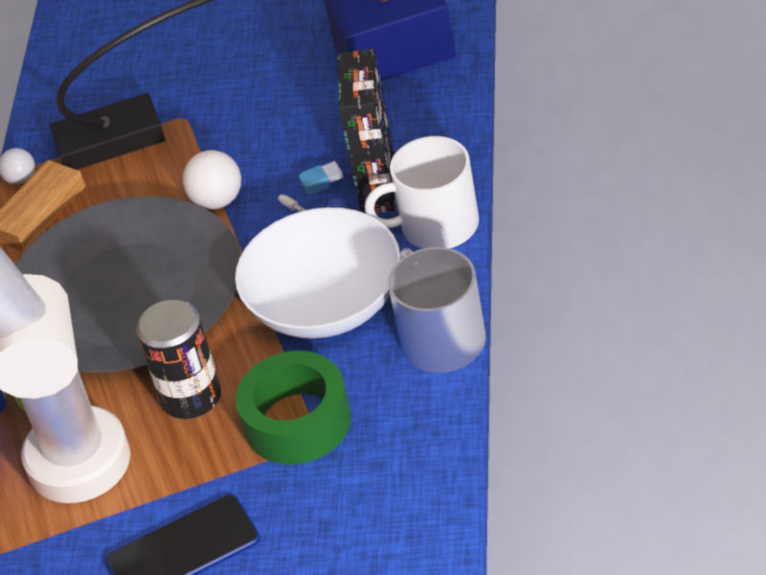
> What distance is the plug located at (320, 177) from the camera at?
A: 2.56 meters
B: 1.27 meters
A
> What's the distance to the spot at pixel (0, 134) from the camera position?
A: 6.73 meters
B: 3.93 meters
B
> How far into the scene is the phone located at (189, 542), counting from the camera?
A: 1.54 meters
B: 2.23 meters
B
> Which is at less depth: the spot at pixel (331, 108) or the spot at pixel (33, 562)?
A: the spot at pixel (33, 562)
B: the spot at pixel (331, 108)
A
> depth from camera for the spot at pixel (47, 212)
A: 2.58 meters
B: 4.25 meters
A
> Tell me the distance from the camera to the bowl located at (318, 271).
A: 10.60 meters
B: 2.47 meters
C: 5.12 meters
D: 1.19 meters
B
